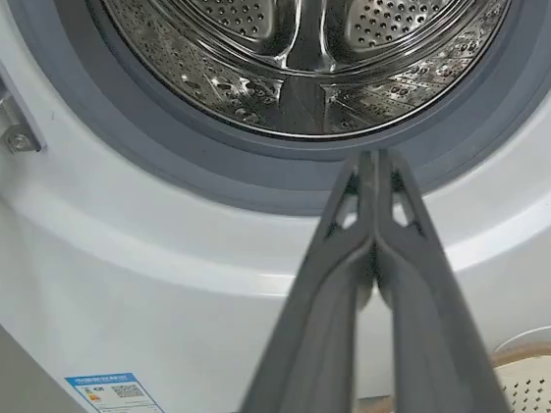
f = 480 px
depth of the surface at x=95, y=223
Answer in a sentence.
Along the camera's viewing axis, the surface at x=95, y=223 is 41.0cm out.
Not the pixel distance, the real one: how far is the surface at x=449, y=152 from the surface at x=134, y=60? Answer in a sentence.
The surface at x=449, y=152 and the surface at x=134, y=60 sit about 25.6cm from each other.
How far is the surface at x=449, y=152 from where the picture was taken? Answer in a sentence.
The surface at x=449, y=152 is at a depth of 33.4cm.
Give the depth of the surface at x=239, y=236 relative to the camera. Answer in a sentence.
In camera coordinates, the surface at x=239, y=236 has a depth of 41.5cm.
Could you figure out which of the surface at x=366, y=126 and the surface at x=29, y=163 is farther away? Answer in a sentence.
As for the surface at x=366, y=126 and the surface at x=29, y=163, the farther away is the surface at x=366, y=126.
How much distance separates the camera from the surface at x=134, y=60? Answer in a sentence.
The surface at x=134, y=60 is at a depth of 39.4cm.
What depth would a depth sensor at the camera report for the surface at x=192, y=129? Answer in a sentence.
The depth of the surface at x=192, y=129 is 40.9cm.
